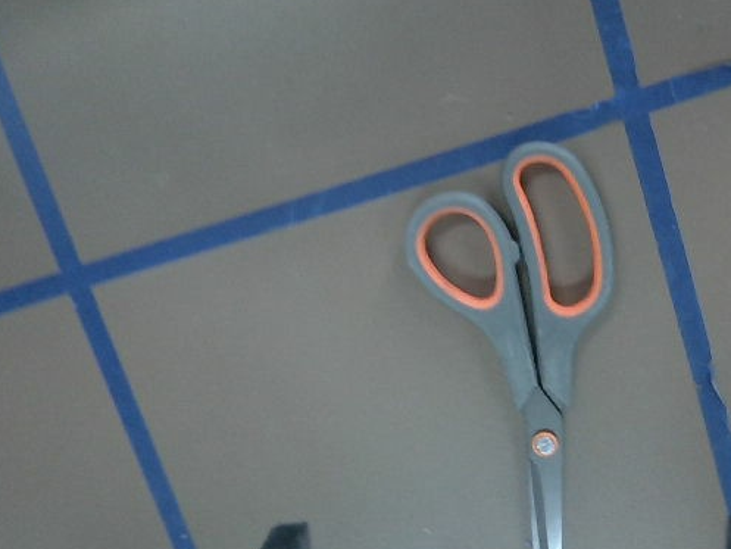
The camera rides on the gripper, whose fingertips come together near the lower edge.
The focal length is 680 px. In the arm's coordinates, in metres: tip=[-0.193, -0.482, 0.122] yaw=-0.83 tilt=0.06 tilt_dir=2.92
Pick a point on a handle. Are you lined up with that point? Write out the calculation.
Handle: pixel (559, 324)
Spot straight below the gripper: (510, 390)
Offset right in the image ~ 0.019 m
Offset up in the image ~ 0.028 m
Image right, in the arm's axes = (cos(yaw), sin(yaw)) = (cos(-0.83), sin(-0.83)) = (0.675, -0.738)
Image up, in the arm's axes = (-sin(yaw), cos(yaw)) = (0.738, 0.675)
Move = offset right * image right + offset up * image up = 0.019 * (0.675, -0.738) + 0.028 * (0.738, 0.675) = (0.033, 0.005) m
Target = tip + move = (-0.193, -0.482) + (0.033, 0.005) = (-0.160, -0.477) m
Length of the move = sqrt(0.033**2 + 0.005**2) = 0.033 m
Lined up (within 0.02 m)? 0.033 >= 0.02, so no
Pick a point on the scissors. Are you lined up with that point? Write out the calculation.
Scissors: pixel (537, 346)
Spot straight below the gripper: (510, 390)
Offset right in the image ~ 0.011 m
Offset up in the image ~ 0.018 m
Image right, in the arm's axes = (cos(yaw), sin(yaw)) = (cos(-0.83), sin(-0.83)) = (0.675, -0.738)
Image up, in the arm's axes = (-sin(yaw), cos(yaw)) = (0.738, 0.675)
Move = offset right * image right + offset up * image up = 0.011 * (0.675, -0.738) + 0.018 * (0.738, 0.675) = (0.021, 0.004) m
Target = tip + move = (-0.193, -0.482) + (0.021, 0.004) = (-0.172, -0.478) m
Length of the move = sqrt(0.021**2 + 0.004**2) = 0.021 m
Lined up (within 0.02 m)? 0.021 >= 0.02, so no
